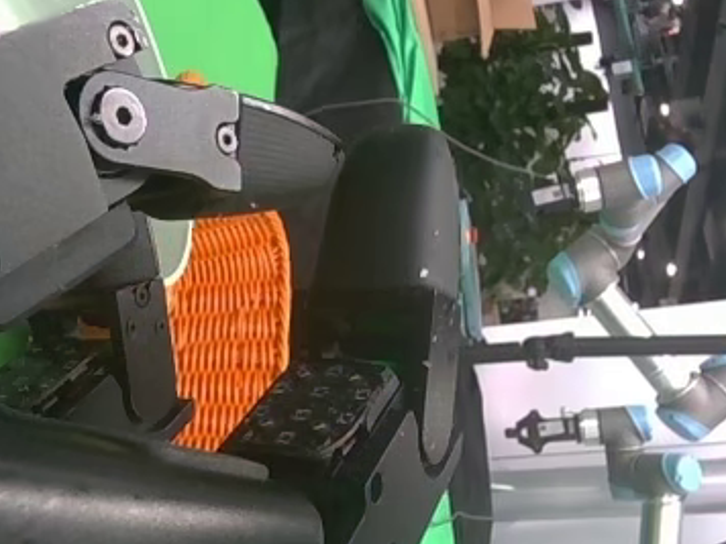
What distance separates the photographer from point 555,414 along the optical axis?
2075 mm

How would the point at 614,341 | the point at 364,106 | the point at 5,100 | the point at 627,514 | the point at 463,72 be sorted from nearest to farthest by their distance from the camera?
1. the point at 5,100
2. the point at 614,341
3. the point at 364,106
4. the point at 627,514
5. the point at 463,72

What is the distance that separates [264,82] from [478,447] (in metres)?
0.812

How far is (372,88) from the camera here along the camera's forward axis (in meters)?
1.233

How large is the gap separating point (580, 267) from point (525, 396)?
53.7 centimetres

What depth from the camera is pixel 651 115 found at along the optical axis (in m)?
5.648

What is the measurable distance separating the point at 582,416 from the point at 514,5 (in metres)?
1.555

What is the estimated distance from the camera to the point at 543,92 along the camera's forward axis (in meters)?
4.615

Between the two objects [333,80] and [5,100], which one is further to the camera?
[333,80]

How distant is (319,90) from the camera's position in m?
1.243

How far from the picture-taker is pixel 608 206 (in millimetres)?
1374

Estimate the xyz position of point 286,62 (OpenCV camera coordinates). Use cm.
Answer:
(-12.3, -33.3, 128.2)

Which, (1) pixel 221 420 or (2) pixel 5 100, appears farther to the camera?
(1) pixel 221 420

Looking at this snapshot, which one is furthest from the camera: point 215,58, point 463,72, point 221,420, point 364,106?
point 463,72

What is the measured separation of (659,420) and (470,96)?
2958 mm

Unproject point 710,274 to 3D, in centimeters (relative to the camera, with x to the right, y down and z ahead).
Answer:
(240.9, 2.0, 559.7)

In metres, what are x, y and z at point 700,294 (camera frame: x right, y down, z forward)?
(2.355, 0.162, 5.627)

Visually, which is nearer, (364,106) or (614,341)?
(614,341)

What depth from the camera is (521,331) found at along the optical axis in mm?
2183

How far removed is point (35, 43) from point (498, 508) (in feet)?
5.727

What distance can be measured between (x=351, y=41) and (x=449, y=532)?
767 mm

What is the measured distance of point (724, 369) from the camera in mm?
1725

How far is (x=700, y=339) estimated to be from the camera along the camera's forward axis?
3.077 ft
